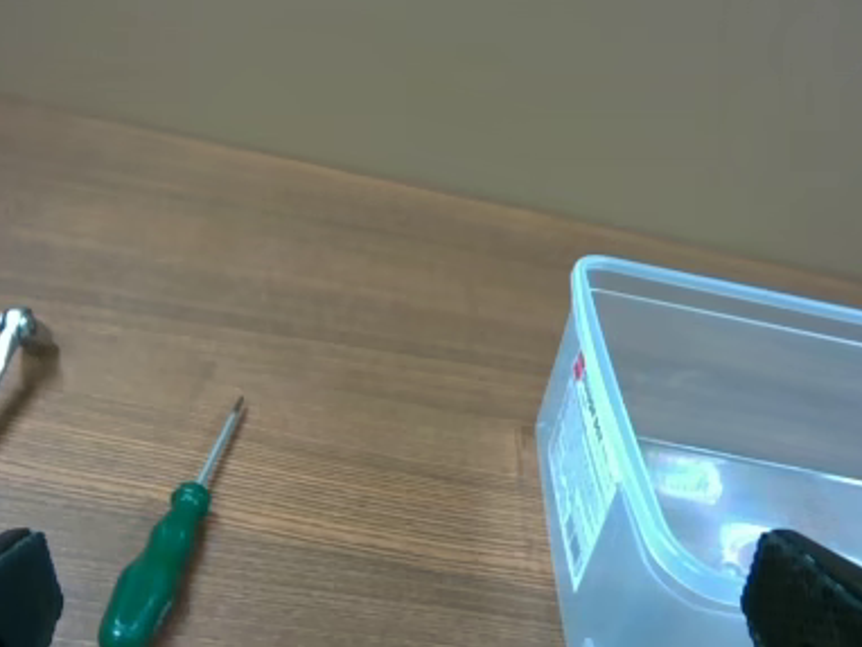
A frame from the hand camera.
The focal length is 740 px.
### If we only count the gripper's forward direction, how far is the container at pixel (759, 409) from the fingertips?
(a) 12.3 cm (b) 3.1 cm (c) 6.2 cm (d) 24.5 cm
(d)

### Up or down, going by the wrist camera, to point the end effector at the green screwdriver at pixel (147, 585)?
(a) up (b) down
(b)

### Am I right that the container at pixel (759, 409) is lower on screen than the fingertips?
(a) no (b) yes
(a)

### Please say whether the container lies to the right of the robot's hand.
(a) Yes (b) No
(a)

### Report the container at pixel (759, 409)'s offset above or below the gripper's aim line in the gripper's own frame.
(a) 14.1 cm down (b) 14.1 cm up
(a)

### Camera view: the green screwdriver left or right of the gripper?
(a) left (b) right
(a)

